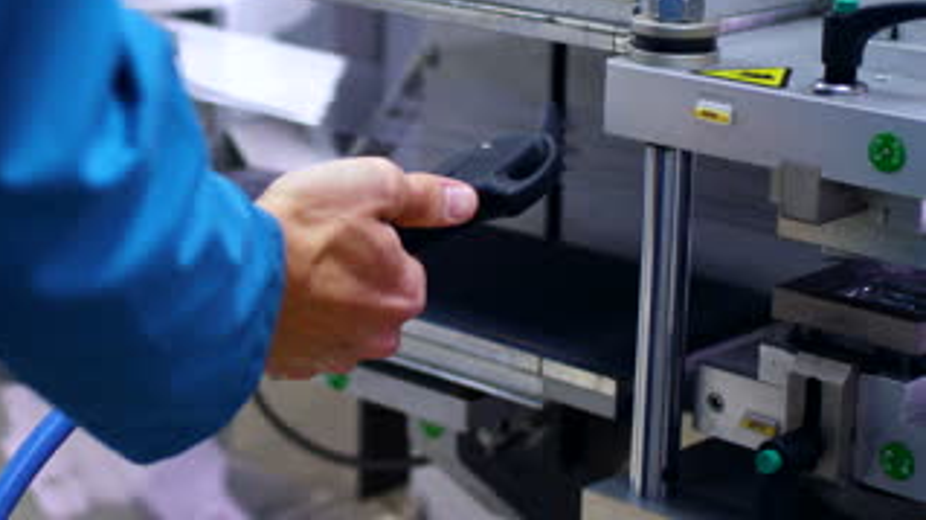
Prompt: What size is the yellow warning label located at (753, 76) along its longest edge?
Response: 0.04 m

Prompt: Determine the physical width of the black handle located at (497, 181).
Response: 0.03 m

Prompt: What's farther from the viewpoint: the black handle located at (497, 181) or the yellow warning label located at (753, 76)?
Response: the yellow warning label

